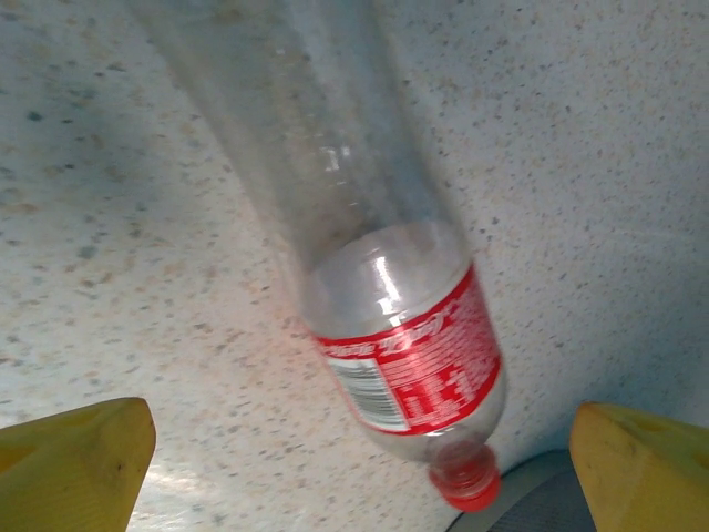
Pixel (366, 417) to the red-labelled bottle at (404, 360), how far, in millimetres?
34mm
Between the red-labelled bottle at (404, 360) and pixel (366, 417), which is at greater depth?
Pixel (366, 417)
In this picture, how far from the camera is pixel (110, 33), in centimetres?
11.7cm
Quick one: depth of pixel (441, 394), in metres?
0.131m
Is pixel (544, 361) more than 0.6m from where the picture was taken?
No
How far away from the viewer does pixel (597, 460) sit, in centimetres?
8.4cm
